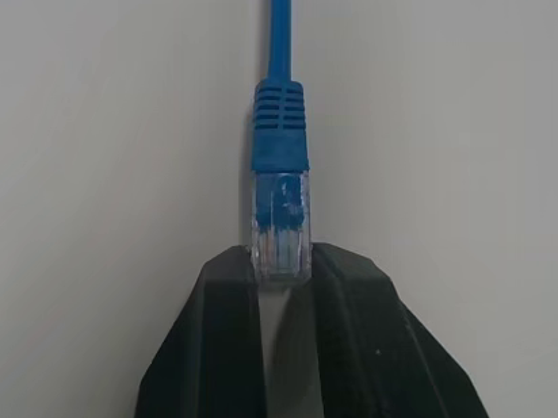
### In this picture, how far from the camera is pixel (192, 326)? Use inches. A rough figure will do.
~3 inches

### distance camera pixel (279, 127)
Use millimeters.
~102 millimeters

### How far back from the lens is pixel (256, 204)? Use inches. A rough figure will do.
~4 inches

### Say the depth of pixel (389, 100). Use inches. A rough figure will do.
~5 inches

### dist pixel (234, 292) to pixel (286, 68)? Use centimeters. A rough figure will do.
~6 centimeters

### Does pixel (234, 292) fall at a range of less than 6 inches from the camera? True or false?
true

